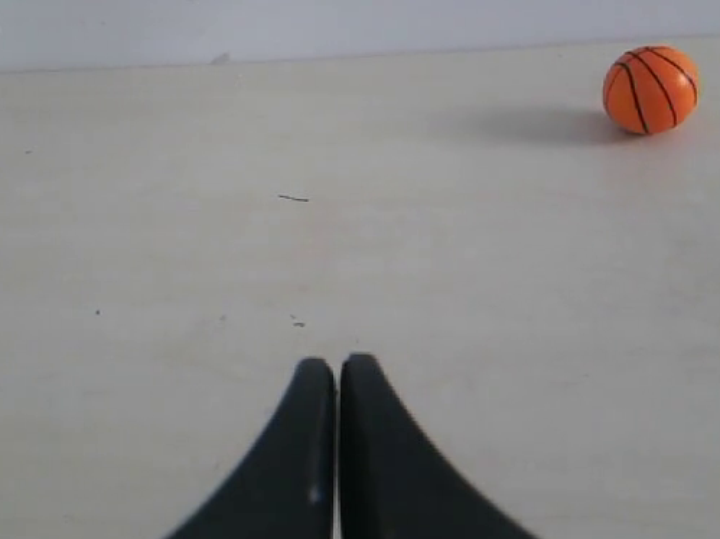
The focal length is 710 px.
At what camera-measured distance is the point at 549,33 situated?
562 millimetres

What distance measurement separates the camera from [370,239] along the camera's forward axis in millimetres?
389

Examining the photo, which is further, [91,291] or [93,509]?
[91,291]

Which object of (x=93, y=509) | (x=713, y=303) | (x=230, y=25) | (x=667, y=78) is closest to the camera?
(x=93, y=509)

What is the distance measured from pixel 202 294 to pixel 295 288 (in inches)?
1.88

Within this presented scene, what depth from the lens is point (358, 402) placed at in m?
0.100

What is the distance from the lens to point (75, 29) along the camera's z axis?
22.57 inches

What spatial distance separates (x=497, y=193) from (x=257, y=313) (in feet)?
0.526

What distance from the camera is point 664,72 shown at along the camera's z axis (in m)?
0.427

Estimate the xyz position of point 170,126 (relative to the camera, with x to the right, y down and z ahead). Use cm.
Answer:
(-13.8, -10.5, 51.1)

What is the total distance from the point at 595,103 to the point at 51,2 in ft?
1.407

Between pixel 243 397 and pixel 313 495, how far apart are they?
23.7cm

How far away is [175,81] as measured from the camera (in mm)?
572

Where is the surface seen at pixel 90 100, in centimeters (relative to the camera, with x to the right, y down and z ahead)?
(-21.6, -13.5, 55.6)

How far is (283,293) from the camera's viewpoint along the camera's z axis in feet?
1.183

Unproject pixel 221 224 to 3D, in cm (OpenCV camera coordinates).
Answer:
(-8.1, -2.6, 41.1)

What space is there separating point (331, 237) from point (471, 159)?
0.114 m

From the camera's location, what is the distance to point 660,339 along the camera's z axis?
32.1 cm

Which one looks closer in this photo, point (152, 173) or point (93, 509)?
point (93, 509)

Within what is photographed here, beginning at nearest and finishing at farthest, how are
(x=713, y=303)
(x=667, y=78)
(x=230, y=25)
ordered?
(x=713, y=303)
(x=667, y=78)
(x=230, y=25)

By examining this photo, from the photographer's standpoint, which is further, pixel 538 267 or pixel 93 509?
pixel 538 267

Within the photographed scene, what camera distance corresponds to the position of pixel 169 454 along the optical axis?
0.290 m

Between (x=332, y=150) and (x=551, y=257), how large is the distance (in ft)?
0.554
